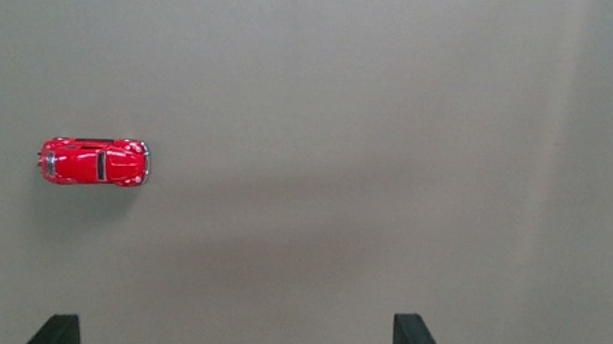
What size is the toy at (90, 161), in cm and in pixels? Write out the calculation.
Real size ~ 10.4 cm
Endpoints: (38, 160), (148, 163)
Size in pixels = sqrt((148 - 38)**2 + (163 - 160)**2) = 110 px
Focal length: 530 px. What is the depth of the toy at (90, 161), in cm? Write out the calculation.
Depth = focal length * real size / size in pixels = 530 * 10.4 / 110 = 50.1 cm
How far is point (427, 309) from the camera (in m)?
0.579
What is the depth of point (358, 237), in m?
0.569
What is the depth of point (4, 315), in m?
0.569
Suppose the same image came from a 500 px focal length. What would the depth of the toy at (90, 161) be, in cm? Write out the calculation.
Depth = focal length * real size / size in pixels = 500 * 10.4 / 110 = 47.3 cm
